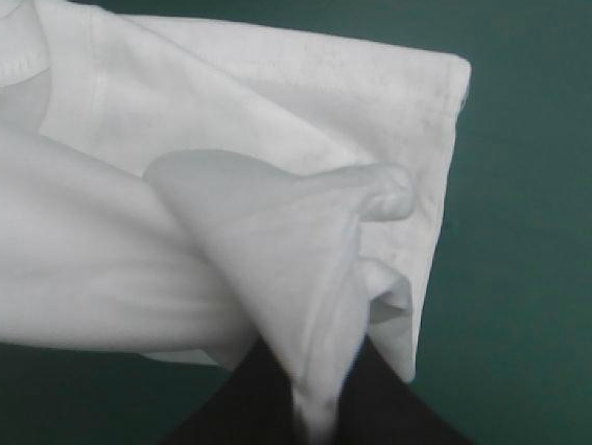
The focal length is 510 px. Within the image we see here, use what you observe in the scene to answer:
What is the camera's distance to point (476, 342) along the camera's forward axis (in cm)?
23.4

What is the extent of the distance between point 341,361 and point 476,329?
6.35 inches

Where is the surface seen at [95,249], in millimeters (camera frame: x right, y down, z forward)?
(-65, 9, 170)

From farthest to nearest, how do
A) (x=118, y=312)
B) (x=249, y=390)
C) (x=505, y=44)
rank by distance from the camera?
(x=505, y=44)
(x=118, y=312)
(x=249, y=390)

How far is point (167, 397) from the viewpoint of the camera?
25.4 cm

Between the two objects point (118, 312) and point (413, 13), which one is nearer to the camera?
point (118, 312)

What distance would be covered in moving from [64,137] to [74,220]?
7.8 centimetres

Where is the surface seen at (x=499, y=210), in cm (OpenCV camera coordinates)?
(8.9, -0.5, 22.5)

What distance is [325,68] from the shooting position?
221mm

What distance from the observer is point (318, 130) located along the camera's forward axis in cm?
22.4

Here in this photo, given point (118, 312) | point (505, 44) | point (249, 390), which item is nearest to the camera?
point (249, 390)

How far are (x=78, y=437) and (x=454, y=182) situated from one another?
21.8 centimetres

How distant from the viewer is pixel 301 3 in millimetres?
224

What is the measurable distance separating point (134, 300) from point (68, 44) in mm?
126

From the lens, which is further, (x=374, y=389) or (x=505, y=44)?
(x=505, y=44)

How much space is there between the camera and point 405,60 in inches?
8.57

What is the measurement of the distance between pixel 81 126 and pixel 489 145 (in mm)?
180

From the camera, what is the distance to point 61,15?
220mm

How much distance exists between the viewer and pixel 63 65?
226 mm

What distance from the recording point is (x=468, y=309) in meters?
0.232

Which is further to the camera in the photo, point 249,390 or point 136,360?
point 136,360

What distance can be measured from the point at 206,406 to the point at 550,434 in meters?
0.214

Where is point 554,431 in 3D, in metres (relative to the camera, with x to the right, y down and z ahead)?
(0.116, 0.094, 0.235)
